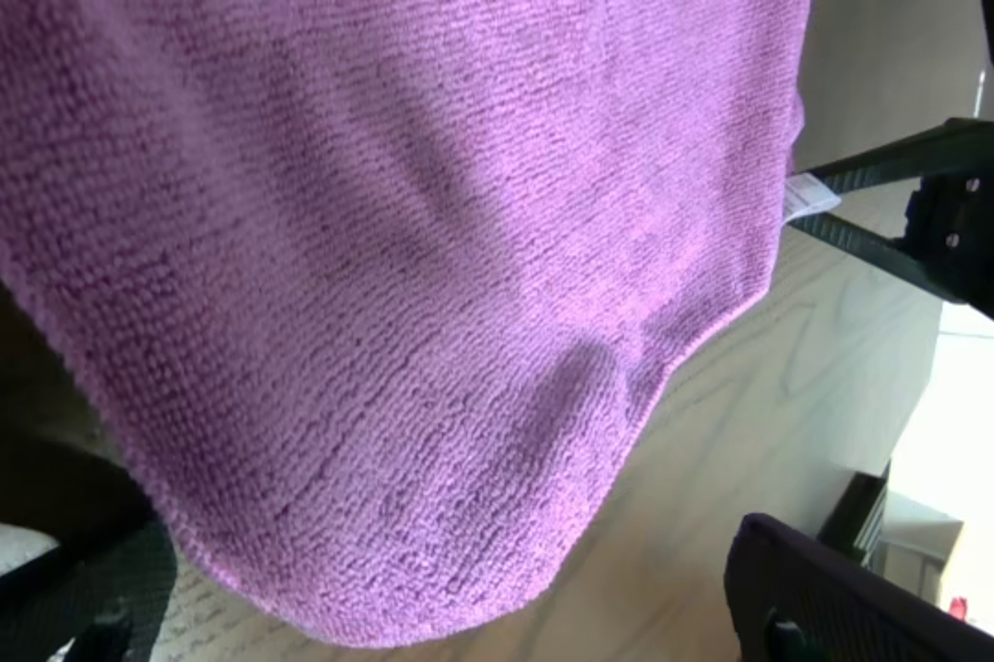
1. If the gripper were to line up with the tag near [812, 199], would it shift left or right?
right
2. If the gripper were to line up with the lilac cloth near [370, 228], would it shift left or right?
left
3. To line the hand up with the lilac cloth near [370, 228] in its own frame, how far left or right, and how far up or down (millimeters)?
left by 12 millimeters; up by 41 millimeters
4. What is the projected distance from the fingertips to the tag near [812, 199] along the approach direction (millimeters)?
~168 millimeters
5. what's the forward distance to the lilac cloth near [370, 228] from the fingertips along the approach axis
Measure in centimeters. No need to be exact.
~4 centimeters
